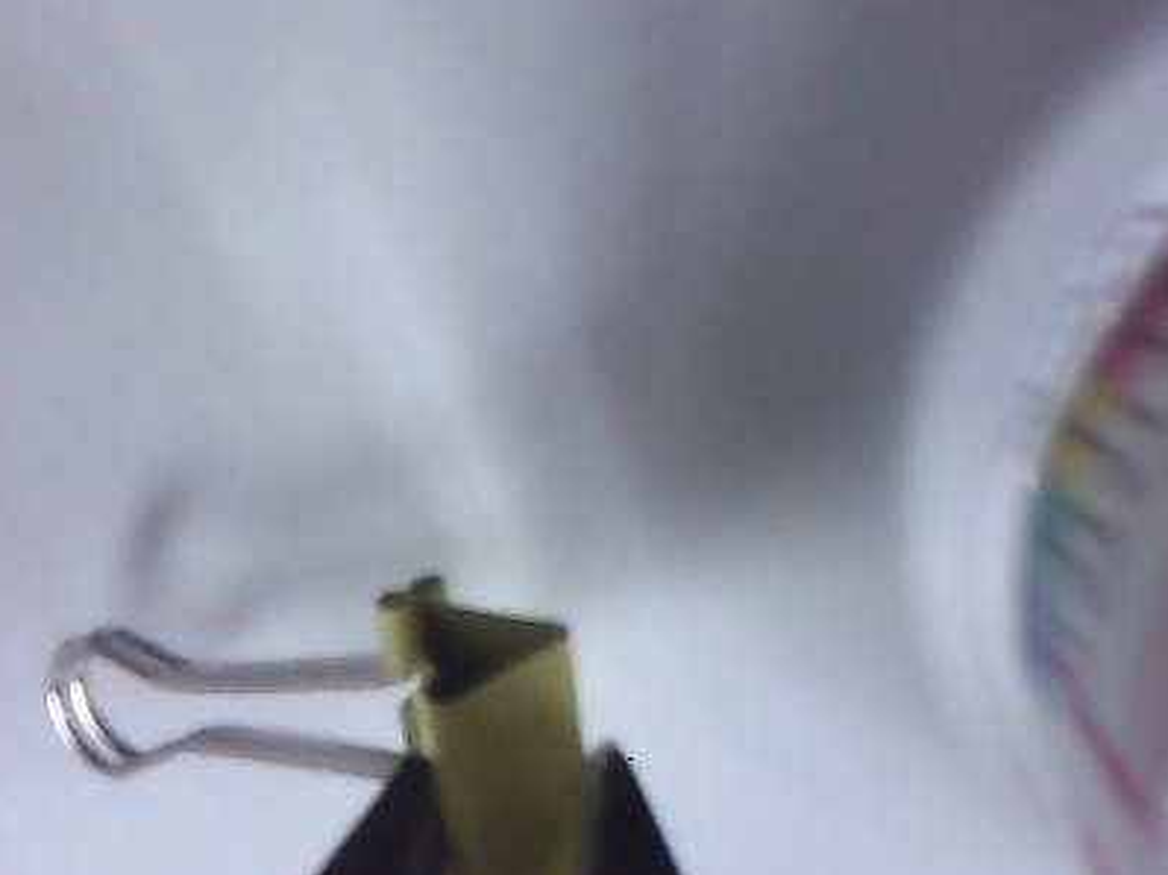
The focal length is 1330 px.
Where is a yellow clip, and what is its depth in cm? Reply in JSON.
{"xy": [494, 726], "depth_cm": 9.0}
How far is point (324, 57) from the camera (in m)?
0.111
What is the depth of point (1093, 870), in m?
0.126
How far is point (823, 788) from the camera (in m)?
0.125
